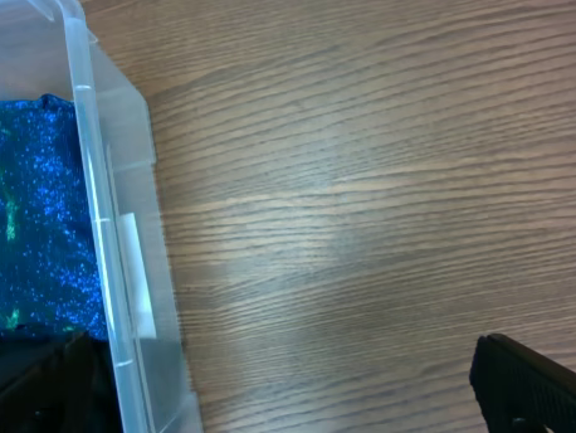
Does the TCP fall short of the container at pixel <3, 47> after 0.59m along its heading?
No.
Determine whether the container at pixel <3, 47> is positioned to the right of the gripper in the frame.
No.
